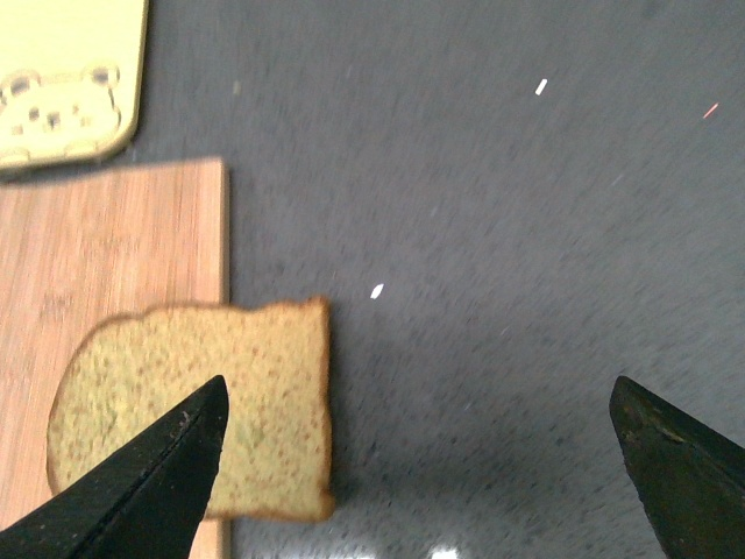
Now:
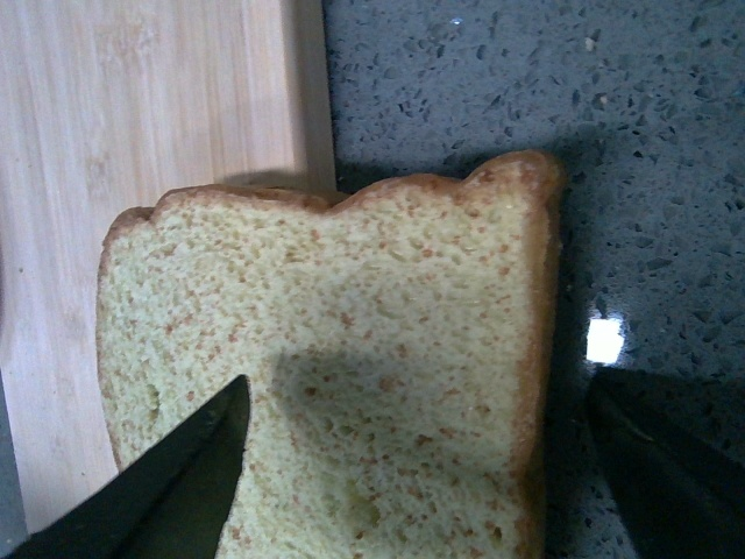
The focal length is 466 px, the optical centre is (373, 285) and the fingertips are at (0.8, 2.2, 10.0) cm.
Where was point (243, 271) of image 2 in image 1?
[202, 337]
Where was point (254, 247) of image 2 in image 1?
[210, 327]
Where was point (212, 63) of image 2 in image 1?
[174, 259]
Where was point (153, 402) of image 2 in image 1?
[114, 417]
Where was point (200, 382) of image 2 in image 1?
[161, 395]
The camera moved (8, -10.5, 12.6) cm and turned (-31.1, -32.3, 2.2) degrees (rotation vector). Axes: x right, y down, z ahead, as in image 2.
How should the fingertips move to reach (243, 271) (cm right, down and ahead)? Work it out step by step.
Same point in image 1: (202, 337)
Lens distortion: small
With the camera's turn undone = (202, 337) rotated by (31.1, 32.3, -2.2) degrees = (474, 68)
Shift in x = 474 - 243 = 231 px
Pixels from centre = 474 - 373 = 101 px
Depth = (focal length × move right - pixels from centre × move ahead) / shift = (466 × 8 - 101 × 12.6) / 231 = (3728 - 1272.6) / 231 = 2455.4 / 231 = 10.6 cm
Right of the camera = (x - centre x) × depth / focal length = (243 - 373) × 10.6 / 466 = -3.0 cm
Down from the camera = (y - centre y) × depth / focal length = (271 - 285) × 10.6 / 466 = -0.3 cm
From the fingertips = (right, down, depth) - fingertips = (-3.0, -0.3, 10.6) - (0.8, 2.2, 10.0) = (-3.8, -2.5, 0.6) cm
Between the fingers? no
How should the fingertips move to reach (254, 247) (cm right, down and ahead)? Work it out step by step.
Same point in image 1: (210, 327)
Lens distortion: small
With the camera's turn undone = (210, 327) rotated by (31.1, 32.3, -2.2) degrees = (482, 55)
Shift in x = 482 - 254 = 228 px
Pixels from centre = 482 - 373 = 109 px
Depth = (focal length × move right - pixels from centre × move ahead) / shift = (466 × 8 - 109 × 12.6) / 228 = (3728 - 1373.4) / 228 = 2354.6 / 228 = 10.3 cm
Right of the camera = (x - centre x) × depth / focal length = (254 - 373) × 10.3 / 466 = -2.6 cm
Down from the camera = (y - centre y) × depth / focal length = (247 - 285) × 10.3 / 466 = -0.8 cm
From the fingertips = (right, down, depth) - fingertips = (-2.6, -0.8, 10.3) - (0.8, 2.2, 10.0) = (-3.4, -3.0, 0.3) cm
Between the fingers? no
